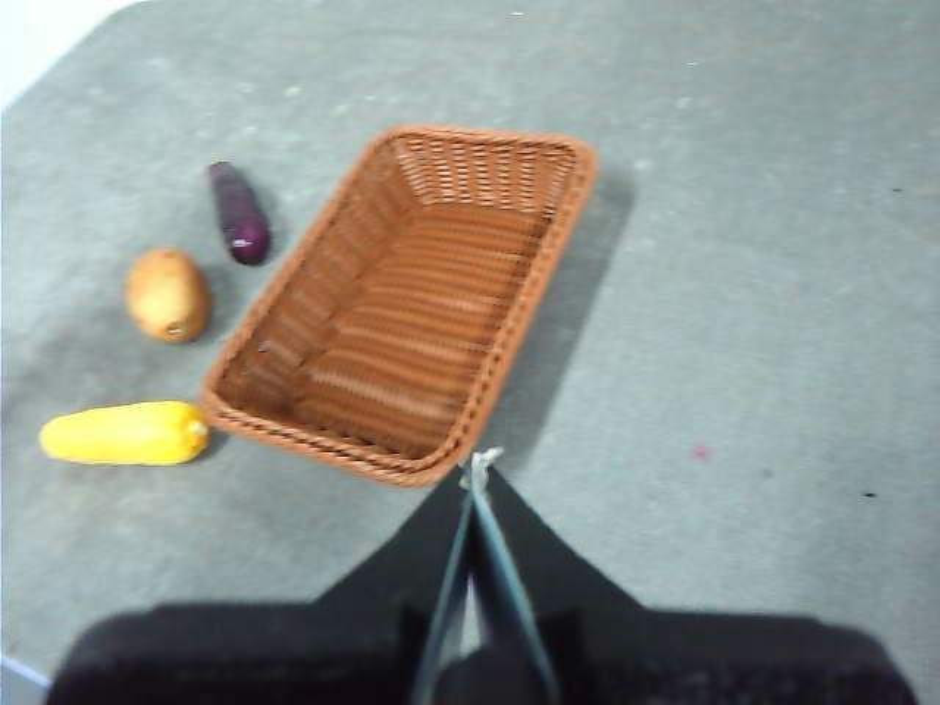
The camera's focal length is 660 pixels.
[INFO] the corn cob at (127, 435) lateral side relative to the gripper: left
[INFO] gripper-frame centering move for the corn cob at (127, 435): 23 cm to the left, 14 cm down
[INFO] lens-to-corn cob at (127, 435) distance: 44 cm
